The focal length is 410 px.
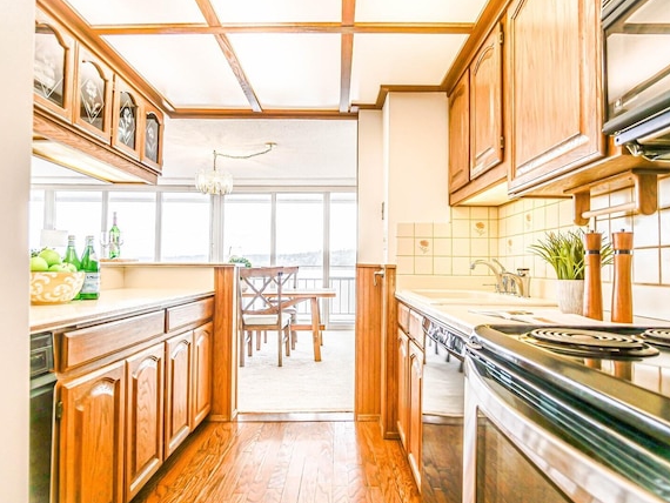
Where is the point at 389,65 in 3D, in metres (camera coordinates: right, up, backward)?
(0.30, 1.02, -2.26)

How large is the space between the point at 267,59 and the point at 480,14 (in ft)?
3.49

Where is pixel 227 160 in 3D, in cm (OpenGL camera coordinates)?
(-129, 109, -497)

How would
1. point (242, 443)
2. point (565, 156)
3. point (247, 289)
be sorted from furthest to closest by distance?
point (247, 289) → point (242, 443) → point (565, 156)

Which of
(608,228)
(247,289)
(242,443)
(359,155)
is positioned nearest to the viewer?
(608,228)

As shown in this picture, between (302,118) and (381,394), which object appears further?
(302,118)

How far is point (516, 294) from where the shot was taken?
2057 mm

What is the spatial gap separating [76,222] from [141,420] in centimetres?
567

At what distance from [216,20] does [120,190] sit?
5.17 meters

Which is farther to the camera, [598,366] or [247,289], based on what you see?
[247,289]

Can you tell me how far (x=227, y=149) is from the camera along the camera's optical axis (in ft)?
14.5

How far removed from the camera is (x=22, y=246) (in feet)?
2.30

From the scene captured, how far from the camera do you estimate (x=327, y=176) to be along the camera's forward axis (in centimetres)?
582

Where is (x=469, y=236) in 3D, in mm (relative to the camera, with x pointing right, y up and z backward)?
(825, 90, -2524)

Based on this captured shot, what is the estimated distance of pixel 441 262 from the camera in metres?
2.53

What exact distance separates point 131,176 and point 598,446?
264 cm

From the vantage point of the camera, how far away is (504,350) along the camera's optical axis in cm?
79

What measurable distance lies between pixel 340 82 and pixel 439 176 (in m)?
0.82

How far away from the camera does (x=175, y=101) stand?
2.80m

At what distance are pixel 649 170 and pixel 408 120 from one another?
5.22 feet

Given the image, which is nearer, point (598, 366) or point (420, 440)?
point (598, 366)

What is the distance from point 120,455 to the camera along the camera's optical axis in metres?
1.47

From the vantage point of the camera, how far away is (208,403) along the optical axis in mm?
2542
